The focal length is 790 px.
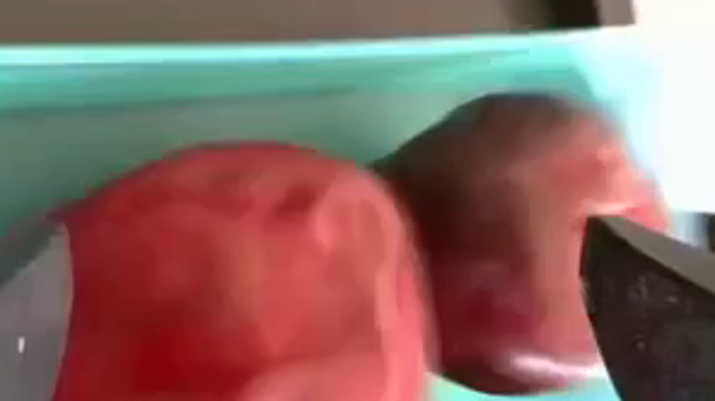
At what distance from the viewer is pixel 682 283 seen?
9.1 cm

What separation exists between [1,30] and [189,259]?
8.2 cm

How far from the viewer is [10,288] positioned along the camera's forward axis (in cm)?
8.2

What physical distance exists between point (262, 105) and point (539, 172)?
0.251ft

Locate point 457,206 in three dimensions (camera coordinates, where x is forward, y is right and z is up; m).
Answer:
(0.165, 0.020, -0.001)

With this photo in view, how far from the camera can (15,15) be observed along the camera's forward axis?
0.548 feet

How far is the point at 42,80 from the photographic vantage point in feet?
0.53

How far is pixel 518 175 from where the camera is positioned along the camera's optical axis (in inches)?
6.39

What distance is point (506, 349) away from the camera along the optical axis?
0.16 m

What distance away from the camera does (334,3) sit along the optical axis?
22.2 centimetres

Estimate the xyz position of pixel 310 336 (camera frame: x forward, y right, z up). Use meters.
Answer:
(0.126, -0.008, -0.021)

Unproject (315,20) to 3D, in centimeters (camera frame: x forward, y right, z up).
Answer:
(21.8, -1.2, 5.0)

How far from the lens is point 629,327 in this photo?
0.332 feet

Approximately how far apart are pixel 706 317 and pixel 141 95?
133 mm

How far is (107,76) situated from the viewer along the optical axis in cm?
16.8

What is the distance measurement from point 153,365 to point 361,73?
114 mm
